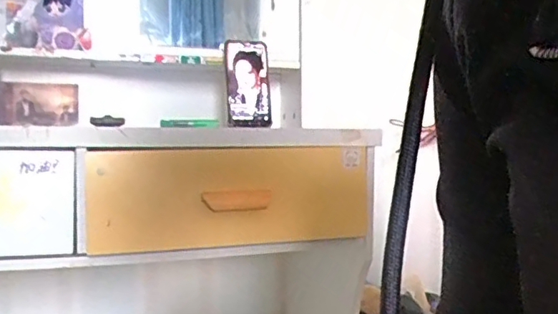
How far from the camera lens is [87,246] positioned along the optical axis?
2.172 ft

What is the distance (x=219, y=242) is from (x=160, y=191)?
0.321 feet

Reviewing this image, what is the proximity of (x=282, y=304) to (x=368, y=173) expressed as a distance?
479 millimetres

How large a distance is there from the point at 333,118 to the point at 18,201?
1.910 ft

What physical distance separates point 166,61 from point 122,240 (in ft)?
1.189

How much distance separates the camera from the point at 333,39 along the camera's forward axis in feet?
3.411

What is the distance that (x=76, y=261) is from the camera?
2.238ft

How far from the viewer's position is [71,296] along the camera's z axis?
40.46 inches

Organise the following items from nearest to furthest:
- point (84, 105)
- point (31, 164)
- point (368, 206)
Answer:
point (31, 164) → point (368, 206) → point (84, 105)

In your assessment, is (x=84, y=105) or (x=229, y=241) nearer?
(x=229, y=241)

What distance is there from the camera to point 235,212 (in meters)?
0.692

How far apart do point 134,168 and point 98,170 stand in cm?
4.3

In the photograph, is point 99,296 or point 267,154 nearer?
point 267,154

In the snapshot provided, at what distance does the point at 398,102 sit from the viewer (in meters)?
1.133

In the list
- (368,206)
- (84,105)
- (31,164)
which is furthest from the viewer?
(84,105)

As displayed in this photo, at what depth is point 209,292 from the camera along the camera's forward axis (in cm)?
110.4

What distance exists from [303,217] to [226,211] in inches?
4.04

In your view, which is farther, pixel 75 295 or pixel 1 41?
pixel 75 295

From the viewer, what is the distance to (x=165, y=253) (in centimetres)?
69.3

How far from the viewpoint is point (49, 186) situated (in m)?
0.665

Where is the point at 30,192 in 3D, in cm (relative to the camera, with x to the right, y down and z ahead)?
(-29.7, 4.2, 65.5)

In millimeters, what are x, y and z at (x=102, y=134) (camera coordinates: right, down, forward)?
(-215, -27, 666)

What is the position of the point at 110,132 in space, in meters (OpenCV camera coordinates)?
(-0.207, -0.030, 0.674)
